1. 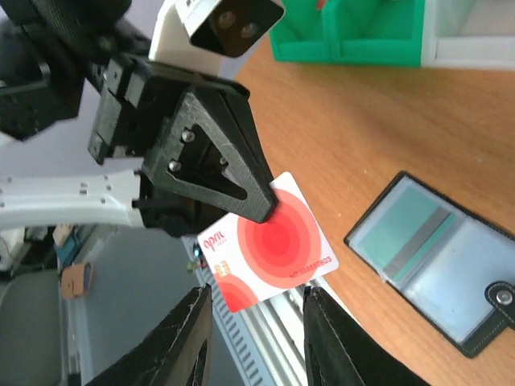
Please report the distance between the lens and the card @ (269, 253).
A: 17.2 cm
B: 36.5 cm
A
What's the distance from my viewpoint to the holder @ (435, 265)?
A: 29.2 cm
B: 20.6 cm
A
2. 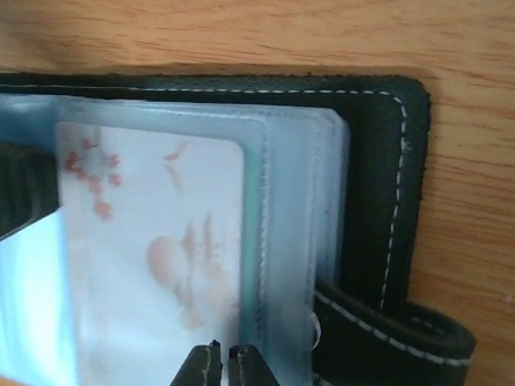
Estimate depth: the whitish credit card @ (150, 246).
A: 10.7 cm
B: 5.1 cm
A
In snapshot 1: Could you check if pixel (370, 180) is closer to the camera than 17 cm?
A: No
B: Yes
A
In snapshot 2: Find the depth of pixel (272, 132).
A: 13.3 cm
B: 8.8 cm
B
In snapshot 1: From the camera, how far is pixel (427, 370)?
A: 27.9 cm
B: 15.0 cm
A
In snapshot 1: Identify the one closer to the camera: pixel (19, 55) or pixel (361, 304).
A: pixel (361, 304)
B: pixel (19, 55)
B
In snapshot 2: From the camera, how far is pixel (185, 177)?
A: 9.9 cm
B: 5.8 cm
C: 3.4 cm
A
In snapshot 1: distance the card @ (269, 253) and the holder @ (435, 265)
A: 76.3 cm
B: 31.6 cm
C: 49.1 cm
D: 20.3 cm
D
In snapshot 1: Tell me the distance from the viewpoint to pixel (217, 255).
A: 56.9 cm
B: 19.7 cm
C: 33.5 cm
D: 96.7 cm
B
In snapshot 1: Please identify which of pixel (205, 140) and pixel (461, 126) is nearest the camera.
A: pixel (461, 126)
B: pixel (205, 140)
B
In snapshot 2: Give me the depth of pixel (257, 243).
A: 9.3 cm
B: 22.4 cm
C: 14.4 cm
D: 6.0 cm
A
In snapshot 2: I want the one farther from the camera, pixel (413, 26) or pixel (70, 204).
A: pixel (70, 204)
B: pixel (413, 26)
A
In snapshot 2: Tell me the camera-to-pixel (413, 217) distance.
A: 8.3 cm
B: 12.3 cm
A
